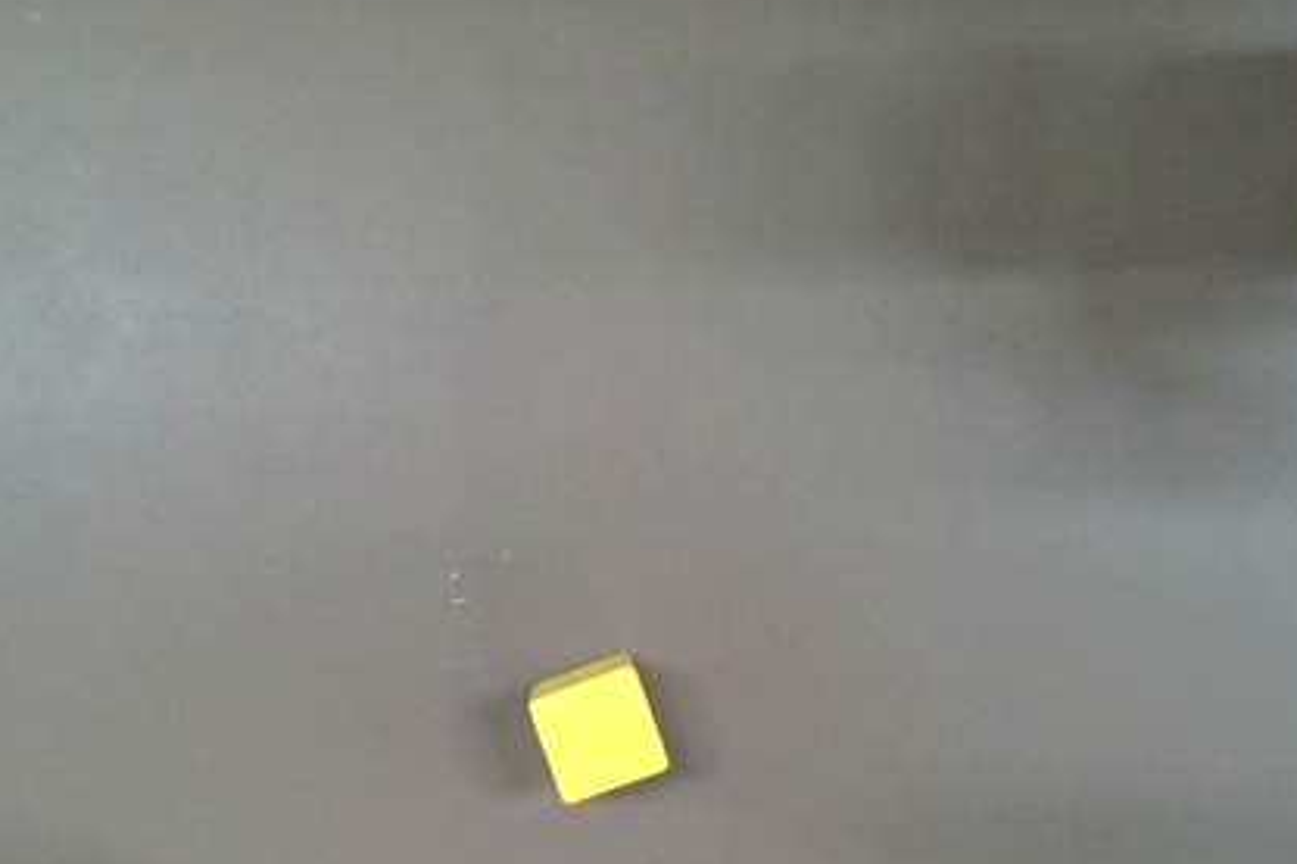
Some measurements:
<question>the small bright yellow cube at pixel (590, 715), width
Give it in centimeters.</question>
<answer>~5.0 cm</answer>
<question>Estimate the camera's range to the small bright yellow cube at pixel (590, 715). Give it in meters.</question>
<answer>~0.534 m</answer>
